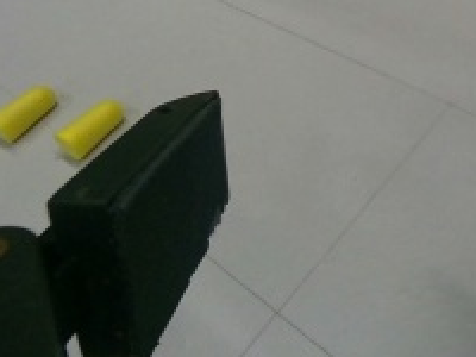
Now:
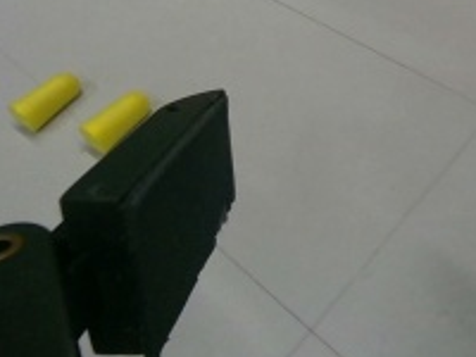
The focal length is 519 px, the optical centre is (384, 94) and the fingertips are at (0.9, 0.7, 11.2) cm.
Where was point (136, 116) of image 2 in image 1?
[111, 124]
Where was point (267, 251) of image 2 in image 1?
[250, 251]
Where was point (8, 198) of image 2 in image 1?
out of view
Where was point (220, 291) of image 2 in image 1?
[203, 292]
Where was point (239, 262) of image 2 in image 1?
[221, 265]
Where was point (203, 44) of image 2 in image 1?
[177, 55]
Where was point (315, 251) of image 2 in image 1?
[296, 248]
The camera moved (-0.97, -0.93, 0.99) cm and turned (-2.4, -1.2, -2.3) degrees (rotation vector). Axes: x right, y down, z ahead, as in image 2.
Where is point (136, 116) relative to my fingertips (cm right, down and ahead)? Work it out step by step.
In image 1: (111, 124)
Lens distortion: small
Corrected for the turn = (111, 124) rotated by (2.4, 1.2, 2.3) degrees = (124, 91)
Parallax in y = 91 - 116 = -25 px
Pixels from centre = 91 - 94 = -3 px
Depth = (focal length * move down - pixels from centre * move ahead) / parallax = (519 * (-0.93) - (-3) * 0.99) / (-25) = (-482.67 - (-2.97)) / (-25) = -479.7 / (-25) = 19.2 cm
Right of the camera = (x - centre x) * depth / focal length = (136 - 384) * 19.2 / 519 = -9.2 cm
Down from the camera = (y - centre y) * depth / focal length = (116 - 94) * 19.2 / 519 = 0.8 cm
From the fingertips = (right, down, depth) - fingertips = (-9.2, 0.8, 19.2) - (0.9, 0.7, 11.2) = (-10.1, 0.1, 8.0) cm
Would closing now pinch that exact spot? no
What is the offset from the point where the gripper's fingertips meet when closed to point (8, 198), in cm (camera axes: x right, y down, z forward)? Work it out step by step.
In image 1: out of view, so can't triangulate
Estimated depth ≈ 17.5 cm
Right of the camera ≈ -12.8 cm
Down from the camera ≈ 3.6 cm
From the fingertips = (right, down, depth) - fingertips = (-12.8, 3.6, 17.5) - (0.9, 0.7, 11.2) = (-13.7, 2.9, 6.3) cm
Would closing now pinch that exact spot? no
